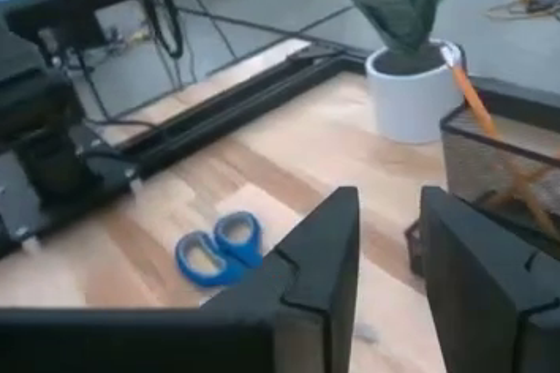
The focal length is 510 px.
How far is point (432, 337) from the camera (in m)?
0.323
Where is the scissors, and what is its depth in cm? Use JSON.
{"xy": [234, 255], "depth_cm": 41.3}
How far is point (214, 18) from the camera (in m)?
3.655
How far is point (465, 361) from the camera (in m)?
0.078
